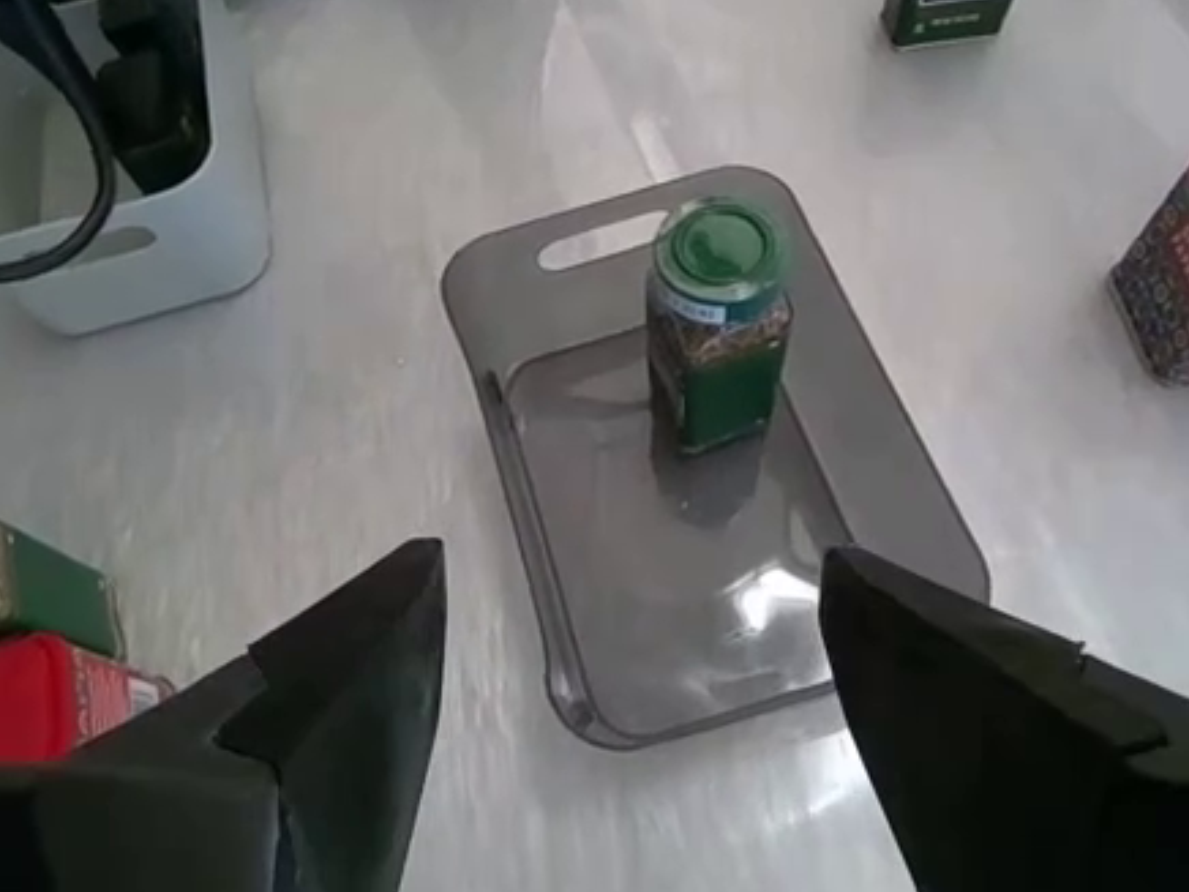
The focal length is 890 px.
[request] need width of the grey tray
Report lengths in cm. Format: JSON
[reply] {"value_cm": 16.1}
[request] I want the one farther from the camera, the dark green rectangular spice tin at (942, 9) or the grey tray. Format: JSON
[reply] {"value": "dark green rectangular spice tin"}
